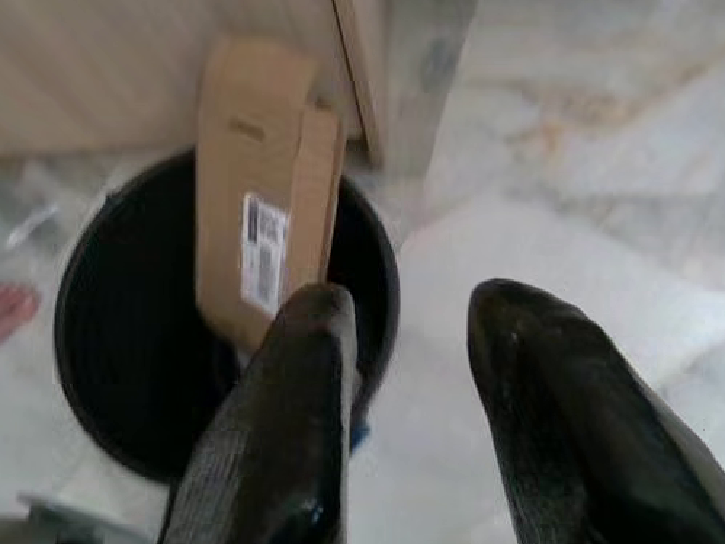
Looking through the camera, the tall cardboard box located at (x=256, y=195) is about 0.451 m away.
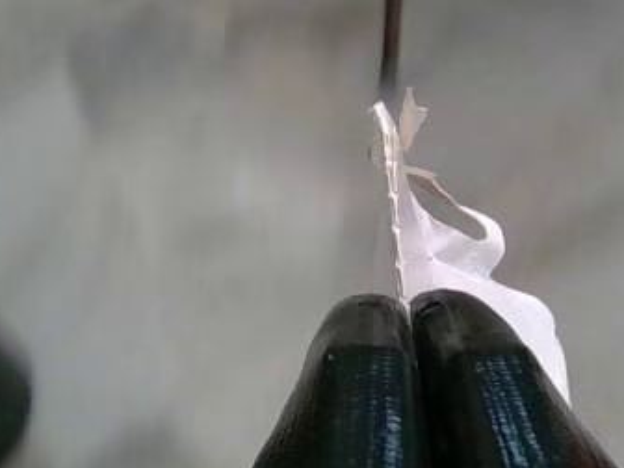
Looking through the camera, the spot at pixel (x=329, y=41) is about 1.029 m away.
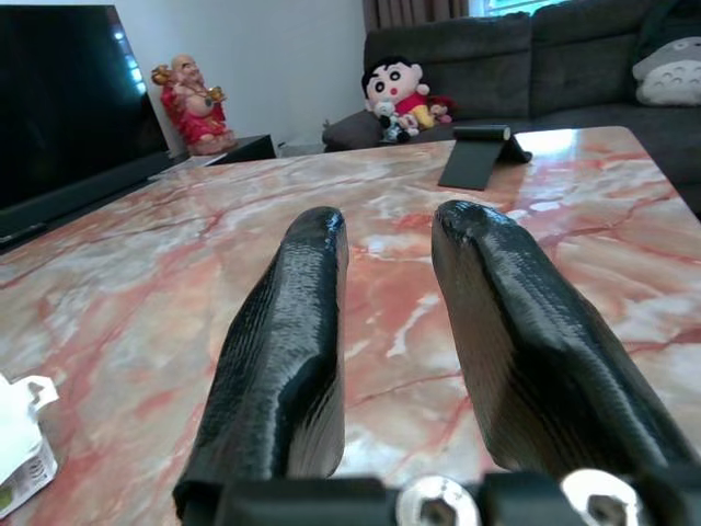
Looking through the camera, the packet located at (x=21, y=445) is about 0.256 m away.
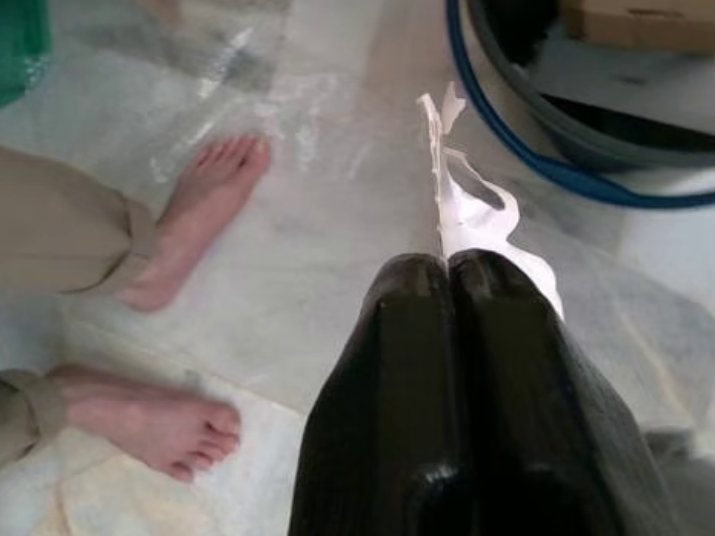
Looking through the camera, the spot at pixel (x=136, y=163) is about 0.772 m away.
